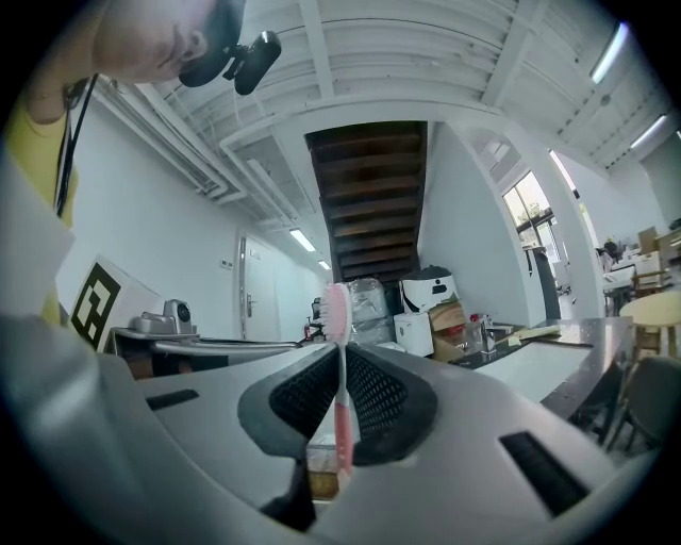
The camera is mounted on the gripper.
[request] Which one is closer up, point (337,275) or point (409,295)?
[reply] Point (409,295).
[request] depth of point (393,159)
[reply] Around 160 centimeters.
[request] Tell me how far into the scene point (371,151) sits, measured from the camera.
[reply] Around 157 centimeters.
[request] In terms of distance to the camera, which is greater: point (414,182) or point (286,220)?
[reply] Point (286,220).
